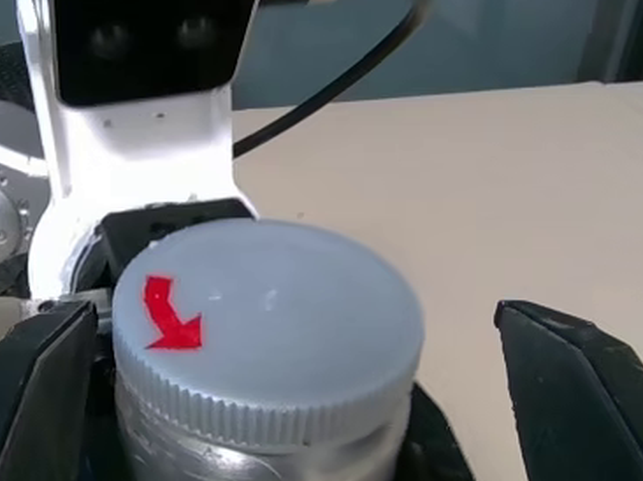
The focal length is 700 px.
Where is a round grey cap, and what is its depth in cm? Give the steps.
Position in the image: (269, 337)
Edge pixels: (112, 320), (420, 351)
Size in pixels = sqrt((420 - 112)^2 + (351 - 320)^2) = 310 px
True size: about 5.0 cm
Depth = focal length * true size / size in pixels = 700 * 5.0 / 310 = 11.3 cm
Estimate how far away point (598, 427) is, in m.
0.091
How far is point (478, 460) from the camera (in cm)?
33.0
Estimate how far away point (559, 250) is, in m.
0.475
